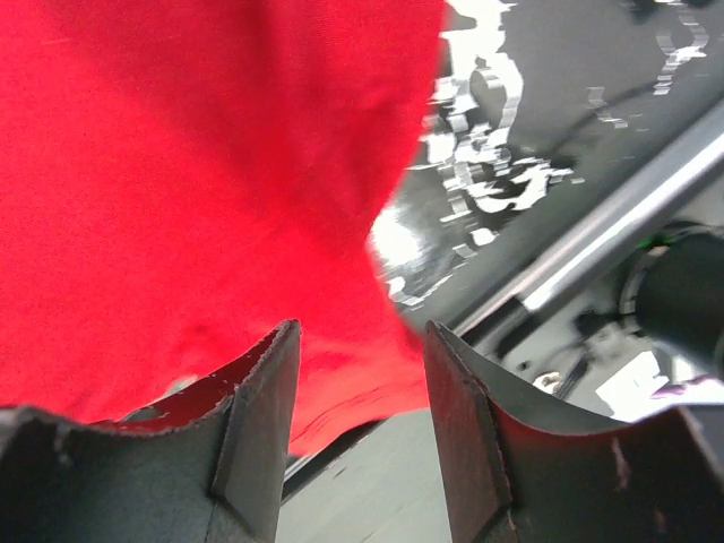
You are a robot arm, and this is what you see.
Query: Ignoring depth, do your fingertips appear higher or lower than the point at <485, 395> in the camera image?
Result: In the camera image, the fingertips appear higher than the point at <485, 395>.
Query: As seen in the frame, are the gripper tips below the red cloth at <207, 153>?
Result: Yep.
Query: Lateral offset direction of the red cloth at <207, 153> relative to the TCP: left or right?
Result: My answer: left.
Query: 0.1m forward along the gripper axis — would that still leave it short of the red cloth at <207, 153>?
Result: nope
